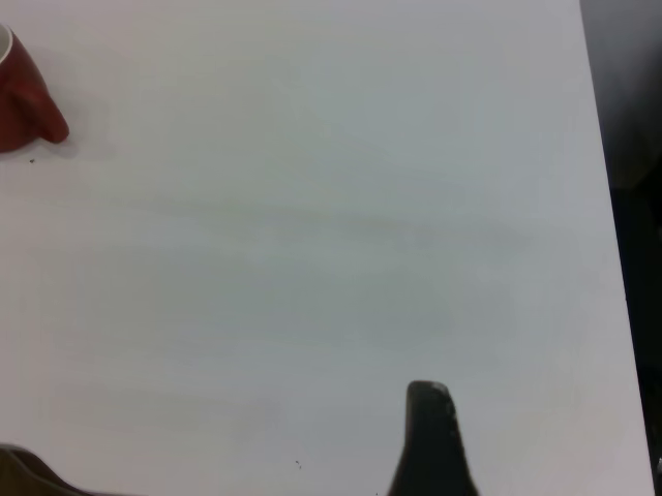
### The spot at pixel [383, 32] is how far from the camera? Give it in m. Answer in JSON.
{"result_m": 0.67}

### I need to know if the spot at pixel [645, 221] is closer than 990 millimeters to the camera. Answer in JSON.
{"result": true}

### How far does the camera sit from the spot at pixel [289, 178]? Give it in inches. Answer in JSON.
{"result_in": 22}

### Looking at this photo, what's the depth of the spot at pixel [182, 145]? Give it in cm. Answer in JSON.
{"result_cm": 58}

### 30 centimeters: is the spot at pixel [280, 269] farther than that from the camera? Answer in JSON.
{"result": true}

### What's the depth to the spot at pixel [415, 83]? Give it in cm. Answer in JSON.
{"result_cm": 63}

